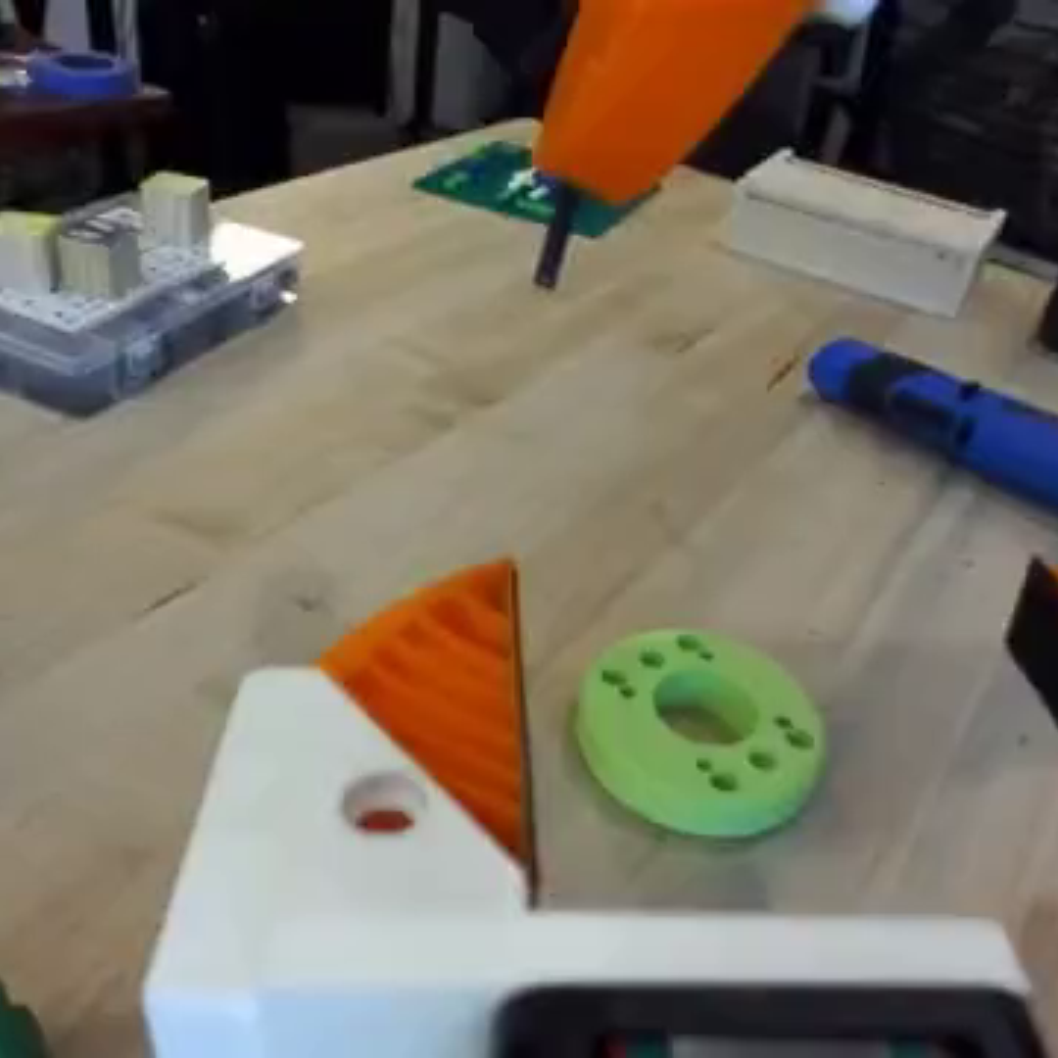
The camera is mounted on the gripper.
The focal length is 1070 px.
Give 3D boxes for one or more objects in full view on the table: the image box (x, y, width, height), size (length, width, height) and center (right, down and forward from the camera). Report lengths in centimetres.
1. green plastic ring: [573, 629, 253, 209]; [8.4, 8.1, 2.6]; [5.7, 7.6, 37.9] cm

